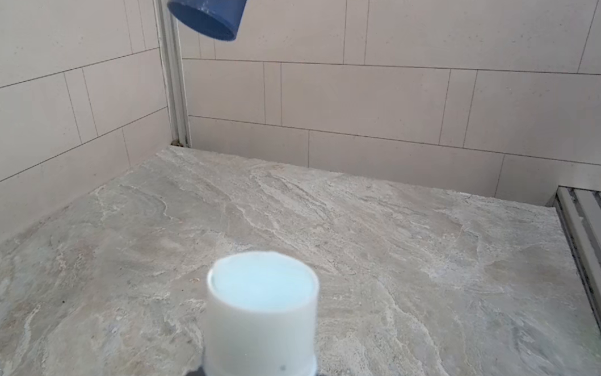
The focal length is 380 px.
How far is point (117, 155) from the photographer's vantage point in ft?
2.363

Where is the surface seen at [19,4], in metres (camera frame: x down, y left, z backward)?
(-0.252, 0.415, -0.498)

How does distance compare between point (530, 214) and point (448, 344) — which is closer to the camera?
point (448, 344)

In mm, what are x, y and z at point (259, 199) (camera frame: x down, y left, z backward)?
(18, 72, -619)

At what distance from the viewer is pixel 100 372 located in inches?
13.41

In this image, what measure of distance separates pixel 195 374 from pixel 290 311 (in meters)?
0.033

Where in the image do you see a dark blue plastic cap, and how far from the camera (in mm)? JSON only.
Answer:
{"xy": [207, 11], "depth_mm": 128}

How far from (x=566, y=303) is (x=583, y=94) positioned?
0.311 metres

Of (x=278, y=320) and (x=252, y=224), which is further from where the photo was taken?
(x=252, y=224)

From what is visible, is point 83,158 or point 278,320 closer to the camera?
point 278,320

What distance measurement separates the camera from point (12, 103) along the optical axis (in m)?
0.514

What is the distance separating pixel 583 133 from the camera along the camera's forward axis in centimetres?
62.2

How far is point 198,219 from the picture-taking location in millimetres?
564

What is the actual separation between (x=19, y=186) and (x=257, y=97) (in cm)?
45.7

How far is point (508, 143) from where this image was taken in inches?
26.06

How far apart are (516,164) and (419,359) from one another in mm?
421

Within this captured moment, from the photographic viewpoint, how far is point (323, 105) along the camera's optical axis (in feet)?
2.431

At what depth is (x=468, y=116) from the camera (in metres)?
0.664
